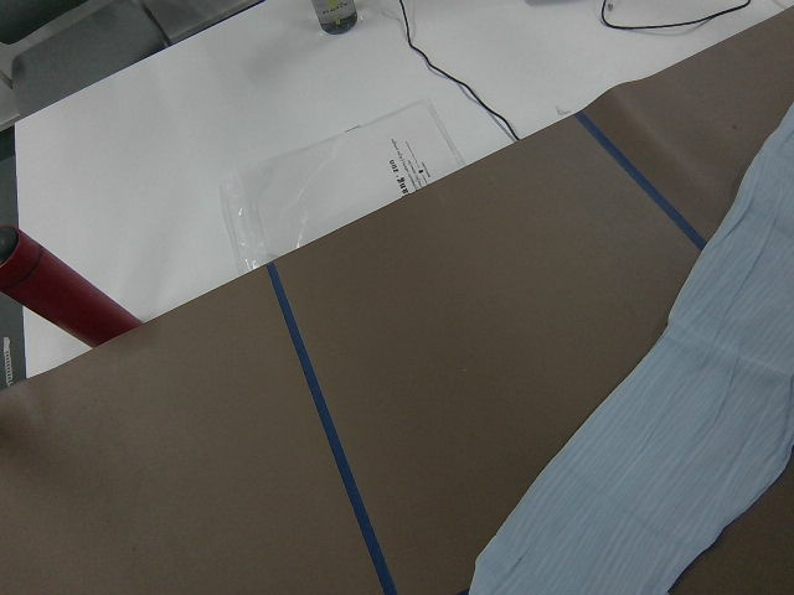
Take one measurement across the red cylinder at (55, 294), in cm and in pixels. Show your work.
Physical size: about 5.9 cm
Edges: (41, 314), (73, 271)
Size in pixels = sqrt((73 - 41)^2 + (314 - 271)^2) = 54 px
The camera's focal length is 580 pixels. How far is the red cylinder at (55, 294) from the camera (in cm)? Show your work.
Distance from the camera = focal length * physical size / size in pixels = 580 * 5.9 / 54 = 63.4 cm
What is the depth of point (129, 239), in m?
0.881
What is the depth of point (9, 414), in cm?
64.0
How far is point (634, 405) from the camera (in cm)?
49.8
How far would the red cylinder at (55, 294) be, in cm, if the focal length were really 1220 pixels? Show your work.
Distance from the camera = focal length * physical size / size in pixels = 1220 * 5.9 / 54 = 133.3 cm
